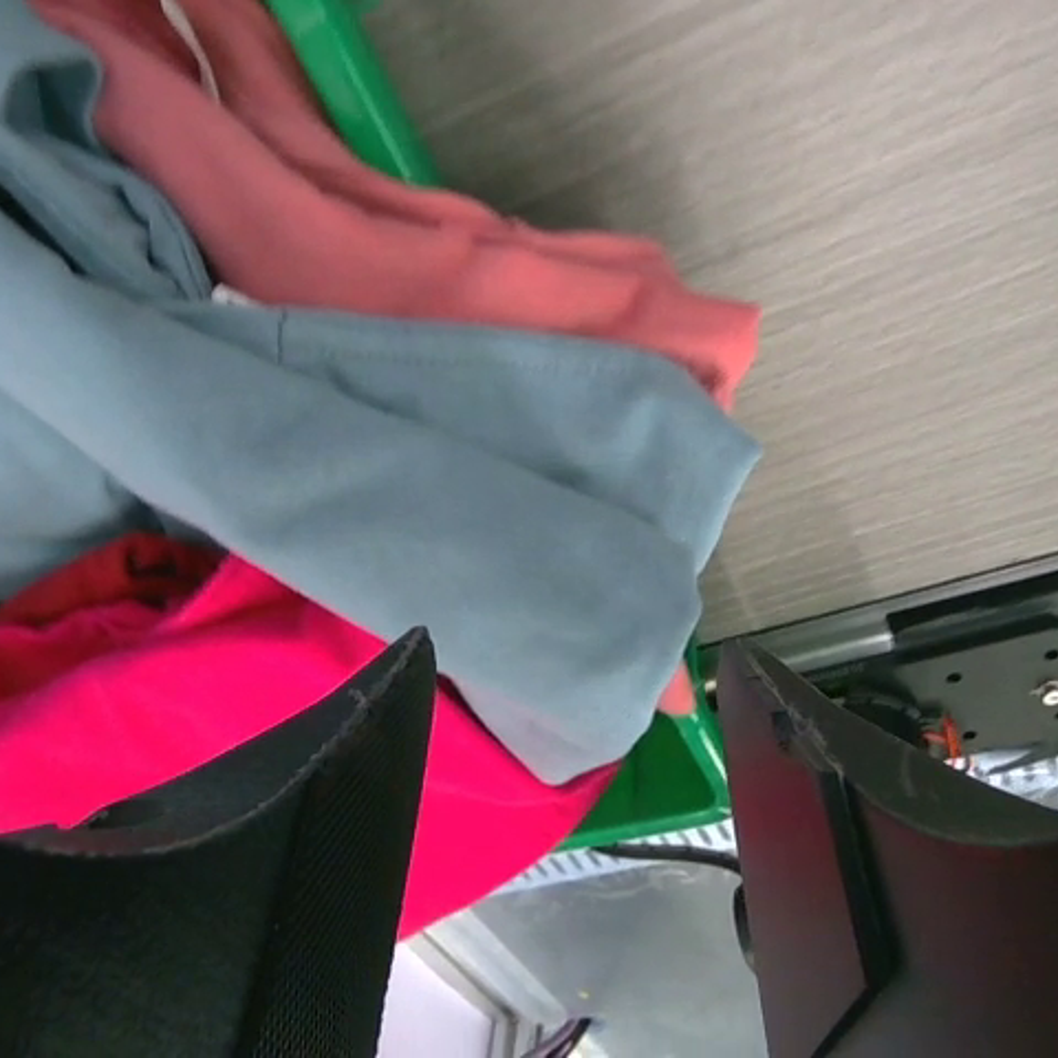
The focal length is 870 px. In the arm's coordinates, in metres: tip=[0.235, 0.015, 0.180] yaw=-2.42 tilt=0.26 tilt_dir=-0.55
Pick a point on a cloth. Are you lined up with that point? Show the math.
Cloth: pixel (146, 660)
Where the gripper would land: (596, 529)
Error right in the image ≈ -0.130 m
Error up in the image ≈ -0.071 m
Image right, in the arm's axes = (cos(yaw), sin(yaw)) = (cos(-2.42), sin(-2.42)) = (-0.751, -0.661)
Image up, in the arm's axes = (-sin(yaw), cos(yaw)) = (0.661, -0.751)
Move = error right · image right + error up · image up = -0.130 · (-0.751, -0.661) + (-0.071) · (0.661, -0.751) = (0.051, 0.139) m
Target = tip + move = (0.235, 0.015) + (0.051, 0.139) = (0.286, 0.154) m
Length of the move = √(0.051² + 0.139²) = 0.148 m
Lined up (within 0.02 m)? 0.148 ≥ 0.02, so no
